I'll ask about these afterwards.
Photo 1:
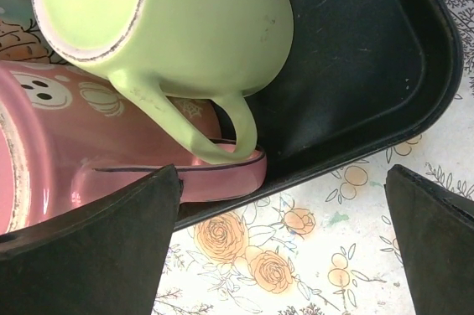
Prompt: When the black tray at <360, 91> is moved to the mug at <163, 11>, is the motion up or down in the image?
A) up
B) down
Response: A

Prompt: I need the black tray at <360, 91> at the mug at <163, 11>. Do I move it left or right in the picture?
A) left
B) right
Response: A

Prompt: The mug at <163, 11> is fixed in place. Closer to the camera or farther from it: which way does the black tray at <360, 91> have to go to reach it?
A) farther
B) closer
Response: B

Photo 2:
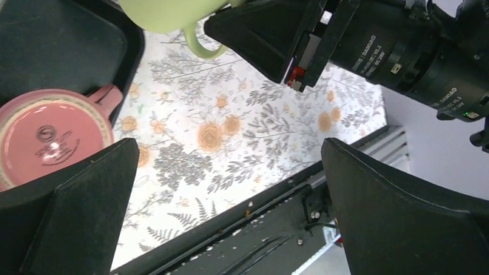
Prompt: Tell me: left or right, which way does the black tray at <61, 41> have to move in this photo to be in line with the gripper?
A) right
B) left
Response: A

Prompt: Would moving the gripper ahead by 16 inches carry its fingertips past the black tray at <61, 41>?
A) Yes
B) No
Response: A

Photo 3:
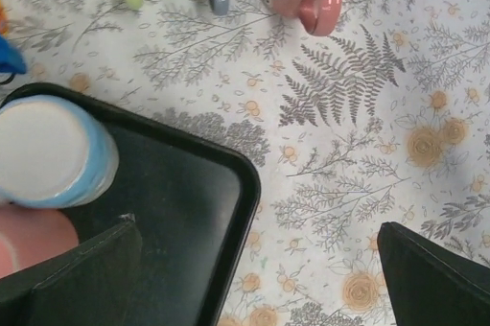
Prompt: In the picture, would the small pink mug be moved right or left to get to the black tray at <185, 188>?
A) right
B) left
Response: A

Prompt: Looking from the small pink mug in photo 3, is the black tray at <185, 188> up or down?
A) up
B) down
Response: A

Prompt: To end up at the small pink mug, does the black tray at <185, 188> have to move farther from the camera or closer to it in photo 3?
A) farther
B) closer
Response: B

